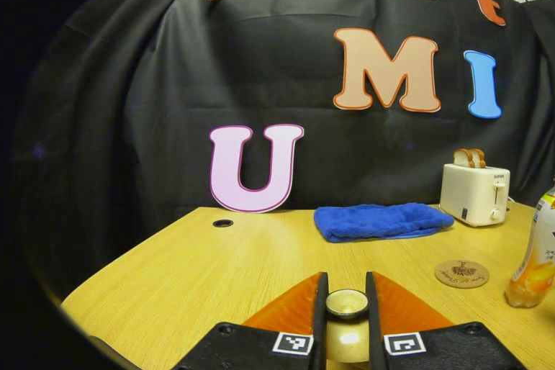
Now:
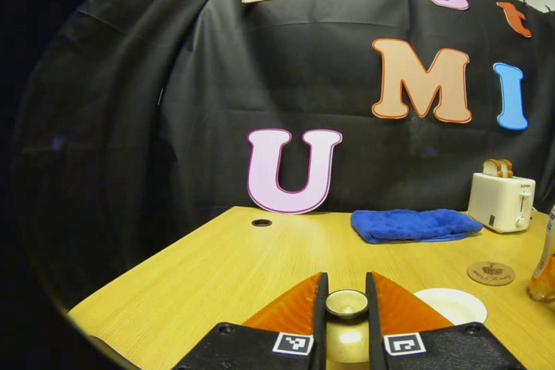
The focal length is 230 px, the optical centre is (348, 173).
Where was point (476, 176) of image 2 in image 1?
[446, 167]
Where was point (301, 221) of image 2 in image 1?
[264, 220]
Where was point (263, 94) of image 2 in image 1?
[225, 91]
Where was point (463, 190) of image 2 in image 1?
[433, 182]
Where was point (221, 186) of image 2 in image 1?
[184, 186]
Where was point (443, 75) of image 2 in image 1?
[409, 64]
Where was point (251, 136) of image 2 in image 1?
[213, 134]
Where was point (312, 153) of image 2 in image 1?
[274, 149]
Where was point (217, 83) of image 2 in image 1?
[179, 82]
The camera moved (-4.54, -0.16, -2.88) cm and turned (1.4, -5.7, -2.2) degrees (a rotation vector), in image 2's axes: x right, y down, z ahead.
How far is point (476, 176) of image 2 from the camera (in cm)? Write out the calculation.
Match in image 1: (446, 167)
Lens distortion: too large to triangulate
Depth by eye ≈ 72.4 cm
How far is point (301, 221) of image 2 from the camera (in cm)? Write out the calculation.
Match in image 1: (264, 220)
Lens distortion: too large to triangulate
Depth by eye ≈ 65.9 cm
